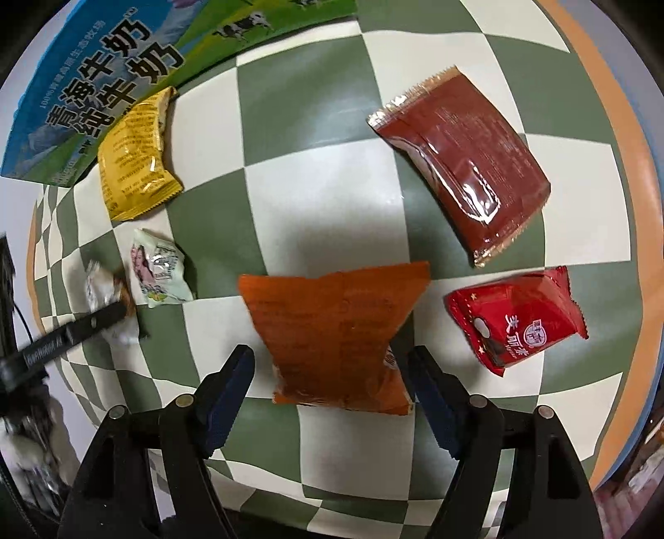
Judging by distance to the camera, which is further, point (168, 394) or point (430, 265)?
point (168, 394)

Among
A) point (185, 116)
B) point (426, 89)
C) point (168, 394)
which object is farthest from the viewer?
point (168, 394)

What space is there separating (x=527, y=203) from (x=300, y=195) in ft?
0.386

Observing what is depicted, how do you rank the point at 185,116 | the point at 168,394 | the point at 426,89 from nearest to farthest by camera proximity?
the point at 426,89 < the point at 185,116 < the point at 168,394

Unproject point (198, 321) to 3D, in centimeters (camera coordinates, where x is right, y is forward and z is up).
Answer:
(-9.2, 16.2, -2.9)

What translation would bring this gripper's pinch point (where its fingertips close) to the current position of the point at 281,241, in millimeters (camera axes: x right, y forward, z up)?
(-27, 4, 57)

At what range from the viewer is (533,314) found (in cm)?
9.1

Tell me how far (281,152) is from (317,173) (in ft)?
0.078

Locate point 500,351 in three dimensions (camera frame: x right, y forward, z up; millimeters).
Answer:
(87, 106, -36)

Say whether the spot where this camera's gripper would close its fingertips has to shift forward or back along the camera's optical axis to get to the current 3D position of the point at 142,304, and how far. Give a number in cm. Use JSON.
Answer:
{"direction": "forward", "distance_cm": 4.5}

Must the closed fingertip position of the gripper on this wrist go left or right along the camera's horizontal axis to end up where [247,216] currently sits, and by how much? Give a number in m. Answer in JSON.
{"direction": "left", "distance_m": 0.046}

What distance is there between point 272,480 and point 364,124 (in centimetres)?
26.4

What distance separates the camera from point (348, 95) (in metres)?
0.108

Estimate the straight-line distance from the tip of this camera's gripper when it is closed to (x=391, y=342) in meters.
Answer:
0.032

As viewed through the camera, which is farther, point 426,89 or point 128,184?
point 128,184

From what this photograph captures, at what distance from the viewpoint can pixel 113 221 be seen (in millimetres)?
161

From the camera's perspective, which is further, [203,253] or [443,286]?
[203,253]

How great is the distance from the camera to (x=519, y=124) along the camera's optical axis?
0.089m

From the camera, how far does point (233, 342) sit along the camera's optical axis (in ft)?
0.515

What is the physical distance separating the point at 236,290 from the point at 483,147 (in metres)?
0.158

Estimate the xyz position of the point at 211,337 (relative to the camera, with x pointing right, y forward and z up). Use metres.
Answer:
(-0.081, 0.161, -0.039)

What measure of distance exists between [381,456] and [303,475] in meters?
0.067

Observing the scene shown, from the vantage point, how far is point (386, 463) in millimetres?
141

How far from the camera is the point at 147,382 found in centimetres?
19.7

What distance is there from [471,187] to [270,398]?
172 millimetres

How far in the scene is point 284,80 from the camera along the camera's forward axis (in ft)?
0.365

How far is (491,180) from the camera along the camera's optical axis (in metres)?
0.099
